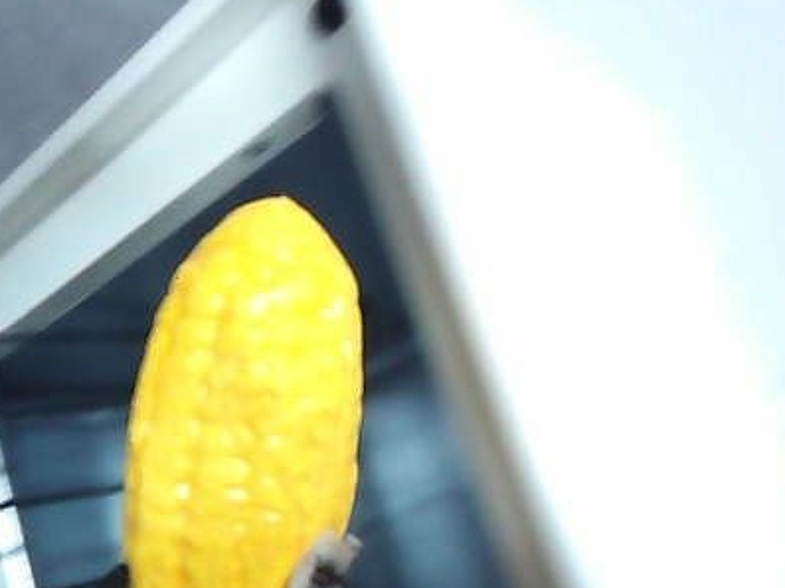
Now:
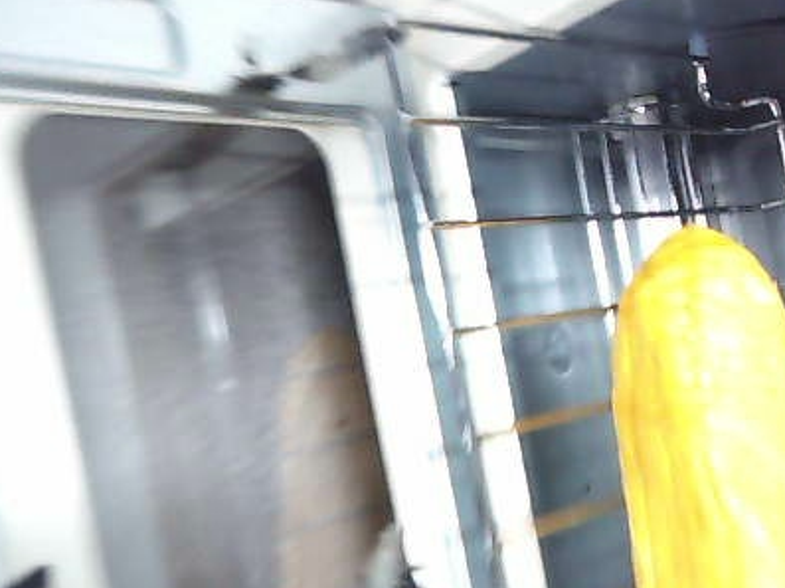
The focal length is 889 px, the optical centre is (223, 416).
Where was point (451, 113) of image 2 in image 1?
out of view
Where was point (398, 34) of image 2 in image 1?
out of view
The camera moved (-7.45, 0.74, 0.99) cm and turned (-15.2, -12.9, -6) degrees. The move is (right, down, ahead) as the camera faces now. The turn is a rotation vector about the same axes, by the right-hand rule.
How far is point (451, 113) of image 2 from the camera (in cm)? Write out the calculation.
In image 1: out of view, so can't triangulate
Estimated depth ≈ 24.8 cm
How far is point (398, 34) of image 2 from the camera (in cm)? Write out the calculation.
In image 1: out of view, so can't triangulate
Estimated depth ≈ 24.1 cm
